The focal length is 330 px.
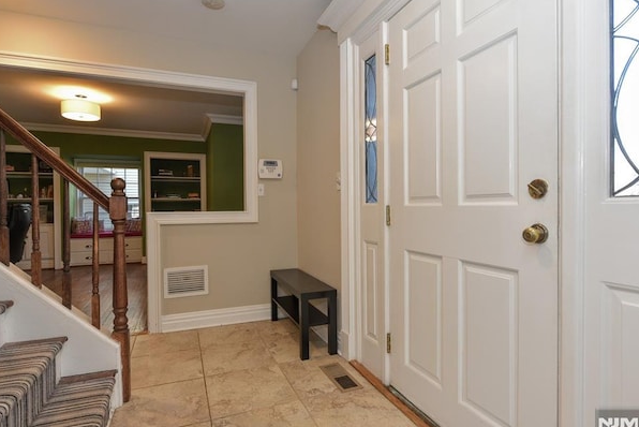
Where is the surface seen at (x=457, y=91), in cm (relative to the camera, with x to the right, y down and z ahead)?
(56, -49, 134)

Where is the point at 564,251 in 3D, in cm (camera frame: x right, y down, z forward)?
(73, 11, 99)

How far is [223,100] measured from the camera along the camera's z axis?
4.15 meters

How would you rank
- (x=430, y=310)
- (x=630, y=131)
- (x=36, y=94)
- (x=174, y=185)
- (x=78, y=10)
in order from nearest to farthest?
1. (x=630, y=131)
2. (x=430, y=310)
3. (x=78, y=10)
4. (x=36, y=94)
5. (x=174, y=185)

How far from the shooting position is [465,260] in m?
1.33

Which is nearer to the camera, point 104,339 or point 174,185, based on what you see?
point 104,339

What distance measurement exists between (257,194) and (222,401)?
5.60ft

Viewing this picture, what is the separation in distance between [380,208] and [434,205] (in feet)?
1.40

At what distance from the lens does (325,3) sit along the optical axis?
229 cm

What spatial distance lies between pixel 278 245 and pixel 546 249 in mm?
2347

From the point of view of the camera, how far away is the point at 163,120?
17.1ft

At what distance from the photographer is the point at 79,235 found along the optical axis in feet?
20.2

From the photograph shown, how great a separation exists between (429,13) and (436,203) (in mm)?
847

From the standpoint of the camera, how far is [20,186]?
230 inches

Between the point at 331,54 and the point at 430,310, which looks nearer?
the point at 430,310

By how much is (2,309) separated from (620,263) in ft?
7.48

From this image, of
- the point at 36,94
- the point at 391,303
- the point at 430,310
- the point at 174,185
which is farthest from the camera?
the point at 174,185

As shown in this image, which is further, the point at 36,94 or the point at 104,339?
the point at 36,94

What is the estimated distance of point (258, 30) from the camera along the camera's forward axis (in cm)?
262

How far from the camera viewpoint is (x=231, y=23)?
2.52 m

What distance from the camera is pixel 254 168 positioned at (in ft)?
9.79

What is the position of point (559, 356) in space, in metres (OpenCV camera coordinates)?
(0.73, 0.44, 1.02)

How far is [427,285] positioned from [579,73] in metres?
0.98
